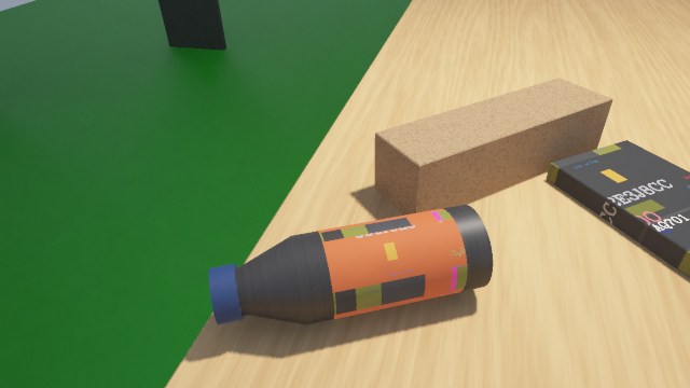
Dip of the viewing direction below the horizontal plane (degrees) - 36 degrees
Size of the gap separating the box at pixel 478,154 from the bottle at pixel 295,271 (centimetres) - 3 centimetres
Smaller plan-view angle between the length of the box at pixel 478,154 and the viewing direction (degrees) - 62 degrees
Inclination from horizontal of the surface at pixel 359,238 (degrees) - 6 degrees
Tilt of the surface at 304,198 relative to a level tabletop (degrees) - 0 degrees
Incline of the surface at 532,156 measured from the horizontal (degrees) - 90 degrees
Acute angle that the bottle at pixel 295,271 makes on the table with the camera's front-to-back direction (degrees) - 77 degrees
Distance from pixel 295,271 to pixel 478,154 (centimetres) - 16 centimetres
